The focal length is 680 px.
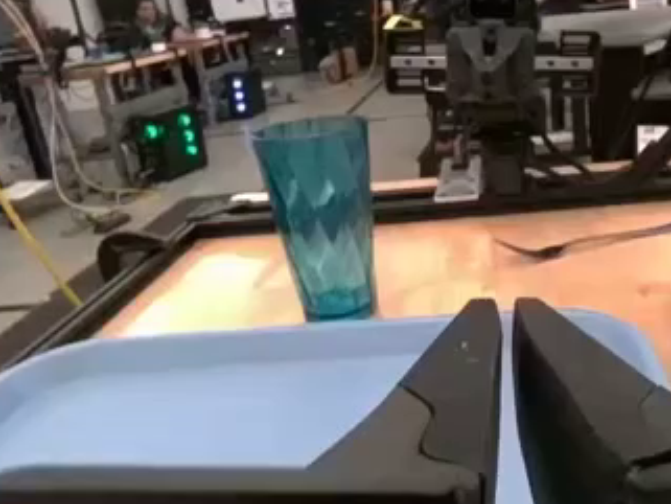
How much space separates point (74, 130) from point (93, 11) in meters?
1.120

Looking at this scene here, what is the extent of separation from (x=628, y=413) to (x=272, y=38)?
6.024m

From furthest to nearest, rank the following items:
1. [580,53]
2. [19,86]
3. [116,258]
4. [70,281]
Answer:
[19,86]
[70,281]
[116,258]
[580,53]

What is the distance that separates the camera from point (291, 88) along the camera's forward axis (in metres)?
5.933

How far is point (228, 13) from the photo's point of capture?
573.9cm

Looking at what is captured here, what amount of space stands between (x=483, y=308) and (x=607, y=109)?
993 millimetres

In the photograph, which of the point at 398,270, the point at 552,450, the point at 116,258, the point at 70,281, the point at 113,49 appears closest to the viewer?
the point at 552,450

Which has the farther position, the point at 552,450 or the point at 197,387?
the point at 197,387

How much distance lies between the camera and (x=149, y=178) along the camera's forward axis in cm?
495.4

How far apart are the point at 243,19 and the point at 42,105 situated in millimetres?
1837

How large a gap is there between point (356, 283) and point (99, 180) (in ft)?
15.248

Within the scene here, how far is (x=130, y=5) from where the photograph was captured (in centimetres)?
549.4

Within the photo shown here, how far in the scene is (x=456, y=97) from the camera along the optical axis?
0.561 m

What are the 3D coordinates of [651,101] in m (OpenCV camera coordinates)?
(0.481, -0.230, 0.966)

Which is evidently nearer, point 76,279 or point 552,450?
point 552,450

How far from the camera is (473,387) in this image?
0.241ft

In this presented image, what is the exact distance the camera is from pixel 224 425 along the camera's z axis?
44.7cm

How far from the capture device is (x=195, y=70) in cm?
559.6

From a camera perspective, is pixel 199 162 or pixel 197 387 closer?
pixel 197 387

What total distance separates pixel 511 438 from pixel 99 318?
399 millimetres

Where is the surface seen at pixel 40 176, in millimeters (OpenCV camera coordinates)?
(-1958, -517, 4895)

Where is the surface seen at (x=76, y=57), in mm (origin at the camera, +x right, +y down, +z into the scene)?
(-1691, -1294, 4726)

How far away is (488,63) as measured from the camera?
20.61 inches
